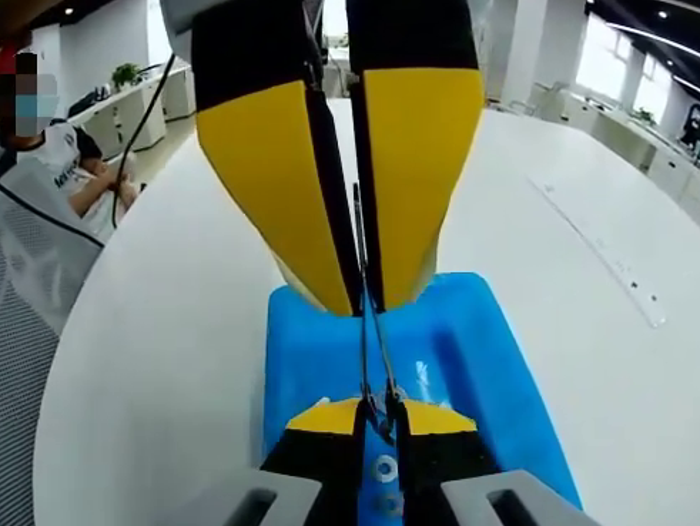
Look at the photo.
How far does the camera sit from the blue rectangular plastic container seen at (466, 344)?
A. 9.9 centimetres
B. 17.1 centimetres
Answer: B
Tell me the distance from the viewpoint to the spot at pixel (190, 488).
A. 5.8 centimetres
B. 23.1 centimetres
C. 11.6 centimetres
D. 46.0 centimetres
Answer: C
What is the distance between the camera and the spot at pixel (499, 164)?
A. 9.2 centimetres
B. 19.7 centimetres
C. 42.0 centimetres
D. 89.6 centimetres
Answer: C
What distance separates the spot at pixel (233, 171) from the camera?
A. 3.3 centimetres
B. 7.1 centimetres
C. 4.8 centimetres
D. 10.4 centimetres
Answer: C
